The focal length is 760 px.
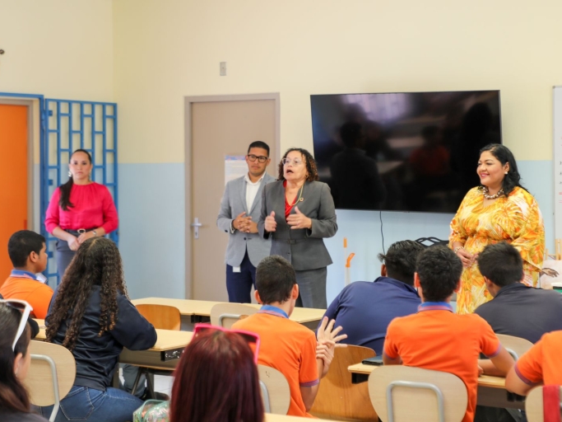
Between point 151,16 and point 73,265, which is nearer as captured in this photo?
point 73,265

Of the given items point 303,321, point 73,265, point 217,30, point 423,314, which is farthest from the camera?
point 217,30

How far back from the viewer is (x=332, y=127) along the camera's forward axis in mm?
6402

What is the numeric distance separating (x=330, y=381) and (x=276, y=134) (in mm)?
3900

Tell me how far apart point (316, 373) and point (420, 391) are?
40 cm

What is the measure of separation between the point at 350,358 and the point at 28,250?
6.76ft

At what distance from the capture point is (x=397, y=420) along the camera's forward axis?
2.92 m

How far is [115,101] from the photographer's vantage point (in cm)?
806

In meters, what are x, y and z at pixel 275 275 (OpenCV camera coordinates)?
(-0.02, 0.26, 3.03)

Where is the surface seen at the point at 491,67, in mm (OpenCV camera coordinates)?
(1618, -1103, 5819)

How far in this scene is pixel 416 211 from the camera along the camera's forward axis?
610cm

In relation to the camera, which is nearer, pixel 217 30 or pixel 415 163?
pixel 415 163

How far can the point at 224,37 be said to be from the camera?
7278 mm

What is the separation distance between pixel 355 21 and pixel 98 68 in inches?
115

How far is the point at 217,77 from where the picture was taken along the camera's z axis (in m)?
7.34

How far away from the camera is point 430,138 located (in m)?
5.94

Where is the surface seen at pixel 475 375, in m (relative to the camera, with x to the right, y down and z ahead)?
(0.73, 0.62, 2.86)

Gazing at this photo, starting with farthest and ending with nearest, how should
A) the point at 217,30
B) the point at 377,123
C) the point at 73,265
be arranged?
the point at 217,30, the point at 377,123, the point at 73,265

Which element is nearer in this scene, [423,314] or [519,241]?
[423,314]

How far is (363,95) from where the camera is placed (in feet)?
20.4

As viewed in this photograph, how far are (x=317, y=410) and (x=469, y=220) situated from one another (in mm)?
1703

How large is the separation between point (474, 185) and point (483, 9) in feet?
4.47

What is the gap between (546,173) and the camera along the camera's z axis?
5643 mm
